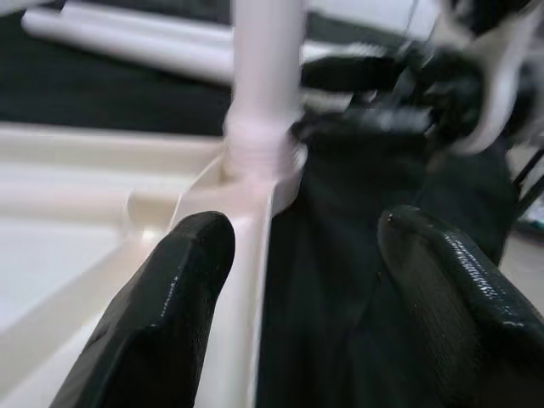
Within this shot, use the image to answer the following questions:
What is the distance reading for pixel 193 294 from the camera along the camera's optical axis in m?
0.067

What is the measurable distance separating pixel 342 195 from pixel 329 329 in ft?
0.323

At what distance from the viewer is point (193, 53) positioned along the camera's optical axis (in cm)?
33.7

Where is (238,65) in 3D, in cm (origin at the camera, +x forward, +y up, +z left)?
(19.0, 7.6, 2.0)

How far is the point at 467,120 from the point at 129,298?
19.3 centimetres

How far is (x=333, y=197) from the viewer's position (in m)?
0.239

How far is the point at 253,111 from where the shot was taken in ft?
0.651

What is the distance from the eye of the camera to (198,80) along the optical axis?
0.347 meters

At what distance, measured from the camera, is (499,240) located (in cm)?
23.8

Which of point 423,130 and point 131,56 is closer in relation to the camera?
point 423,130

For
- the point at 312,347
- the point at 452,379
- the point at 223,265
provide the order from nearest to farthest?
the point at 452,379, the point at 223,265, the point at 312,347

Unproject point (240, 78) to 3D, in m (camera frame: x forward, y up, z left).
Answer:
(0.193, 0.070, 0.020)

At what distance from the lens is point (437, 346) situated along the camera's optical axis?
0.231 ft

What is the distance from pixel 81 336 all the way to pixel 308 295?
11.0 centimetres

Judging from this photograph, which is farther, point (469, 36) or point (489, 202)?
point (489, 202)

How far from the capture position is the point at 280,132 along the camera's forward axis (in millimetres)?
202

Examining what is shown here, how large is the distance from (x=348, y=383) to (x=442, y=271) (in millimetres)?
109

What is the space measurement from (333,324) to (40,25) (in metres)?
0.442

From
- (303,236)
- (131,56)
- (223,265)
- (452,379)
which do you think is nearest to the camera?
(452,379)

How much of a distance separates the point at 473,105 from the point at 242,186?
0.136m

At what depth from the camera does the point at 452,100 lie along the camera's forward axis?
18.7cm

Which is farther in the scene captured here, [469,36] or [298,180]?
[298,180]

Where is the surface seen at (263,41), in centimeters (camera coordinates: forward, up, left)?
(17.7, 8.4, 0.6)
